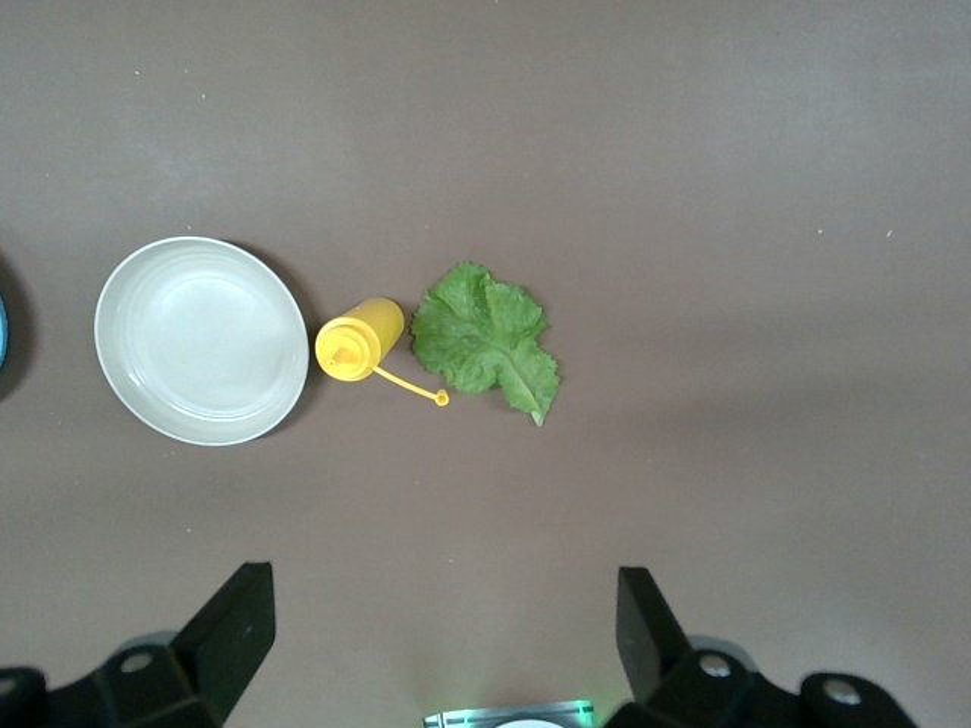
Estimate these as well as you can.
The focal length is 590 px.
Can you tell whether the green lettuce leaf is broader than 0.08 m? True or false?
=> True
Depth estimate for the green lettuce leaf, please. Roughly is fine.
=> 0.55 m
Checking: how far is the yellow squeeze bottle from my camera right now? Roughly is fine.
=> 0.41 m
